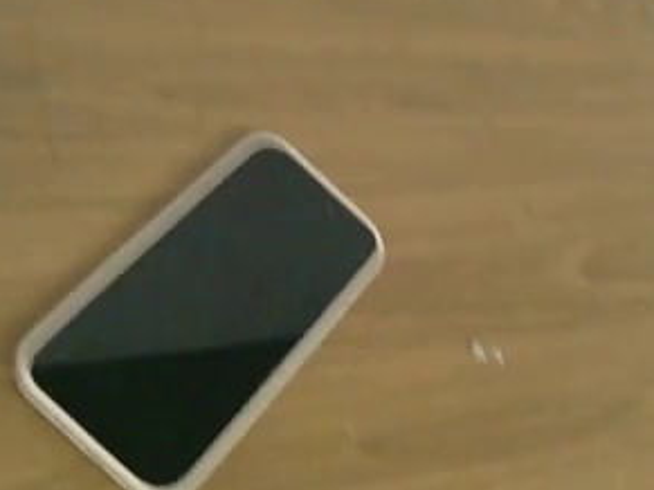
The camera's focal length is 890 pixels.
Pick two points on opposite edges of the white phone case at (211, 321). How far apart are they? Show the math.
Actual span ~ 7.9 cm
Opposite edges: (126, 241), (282, 388)
Span in the image = sqrt((282 - 126)**2 + (388 - 241)**2) = 214 px
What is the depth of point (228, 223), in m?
0.348
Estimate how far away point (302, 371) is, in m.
0.349
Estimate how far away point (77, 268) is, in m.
0.328
